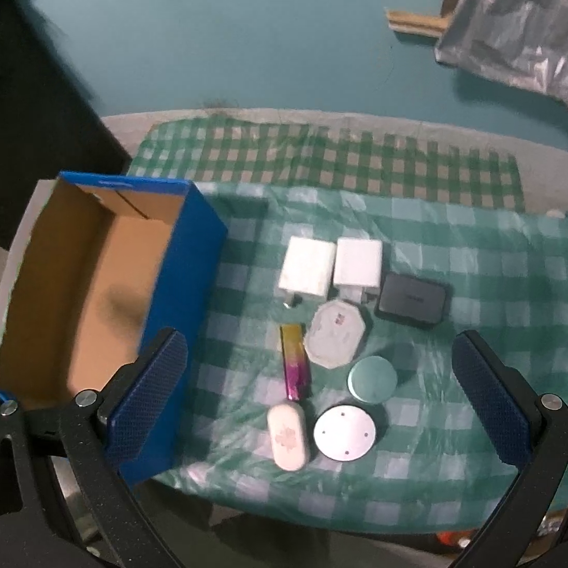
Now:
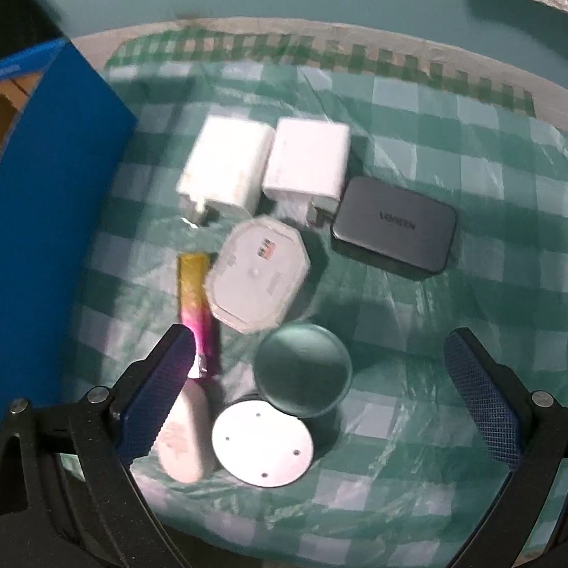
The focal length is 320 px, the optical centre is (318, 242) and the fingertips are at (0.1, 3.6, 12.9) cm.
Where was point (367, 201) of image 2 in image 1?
[397, 288]
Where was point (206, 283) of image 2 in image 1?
[303, 342]
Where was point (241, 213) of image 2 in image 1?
[320, 298]
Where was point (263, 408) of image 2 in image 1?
[345, 409]
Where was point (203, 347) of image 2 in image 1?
[300, 380]
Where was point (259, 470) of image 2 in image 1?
[343, 450]
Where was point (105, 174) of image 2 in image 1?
[211, 271]
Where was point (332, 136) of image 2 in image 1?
[373, 250]
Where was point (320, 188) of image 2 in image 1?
[368, 282]
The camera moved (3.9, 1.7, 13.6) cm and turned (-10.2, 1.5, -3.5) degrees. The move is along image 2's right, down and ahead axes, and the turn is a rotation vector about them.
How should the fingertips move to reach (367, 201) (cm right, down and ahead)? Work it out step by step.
Match in image 1: (397, 288)
Lens distortion: too large to triangulate
Depth: about 16.8 cm
Right of the camera = (x - centre x) * depth / focal length = (367 - 318) * 16.8 / 320 = 2.6 cm
Down from the camera = (y - centre y) * depth / focal length = (201 - 242) * 16.8 / 320 = -2.2 cm
Offset = (right, down, depth) - fingertips = (2.6, -2.2, 16.8) - (0.1, 3.6, 12.9) = (2.5, -5.8, 3.9) cm
If I closed now, would that point be between the fingertips? no
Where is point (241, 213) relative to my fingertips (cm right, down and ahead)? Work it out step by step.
Match in image 1: (320, 298)
Lens distortion: small
Without the rotation = (320, 298) rotated by (10.2, -1.5, 3.5) degrees = (310, 240)
Disparity in x = 310 - 241 = 69 px
Pixels from centre = 310 - 318 = -8 px
Depth = (focal length * move right - pixels from centre * move ahead) / disparity = (320 * 3.9 - (-8) * 13.6) / 69 = (1248 - (-108.8)) / 69 = 1356.8 / 69 = 19.7 cm
Right of the camera = (x - centre x) * depth / focal length = (241 - 318) * 19.7 / 320 = -4.7 cm
Down from the camera = (y - centre y) * depth / focal length = (213 - 242) * 19.7 / 320 = -1.8 cm
Offset = (right, down, depth) - fingertips = (-4.7, -1.8, 19.7) - (0.1, 3.6, 12.9) = (-4.8, -5.4, 6.8) cm
If I closed now, would that point be between the fingertips? no
